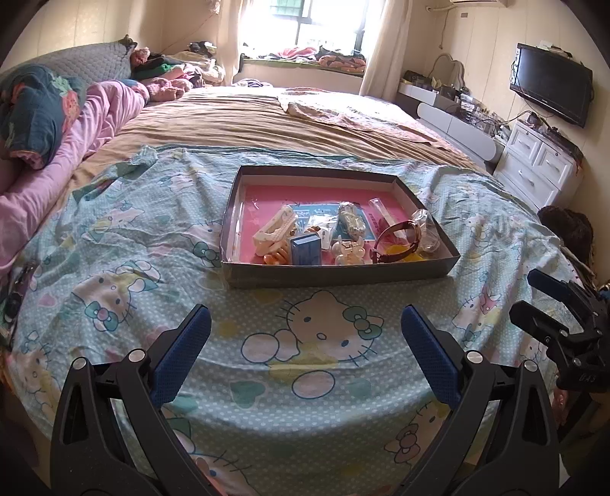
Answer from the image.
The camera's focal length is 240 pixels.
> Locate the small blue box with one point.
(305, 248)
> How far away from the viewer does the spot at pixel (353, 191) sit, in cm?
42.4 cm
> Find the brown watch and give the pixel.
(397, 240)
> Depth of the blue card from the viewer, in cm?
35.6 cm
